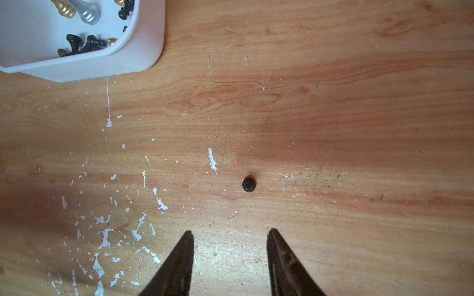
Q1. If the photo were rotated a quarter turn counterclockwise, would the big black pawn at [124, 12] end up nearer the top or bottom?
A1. bottom

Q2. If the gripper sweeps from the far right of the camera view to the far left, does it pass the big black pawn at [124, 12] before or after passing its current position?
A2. after

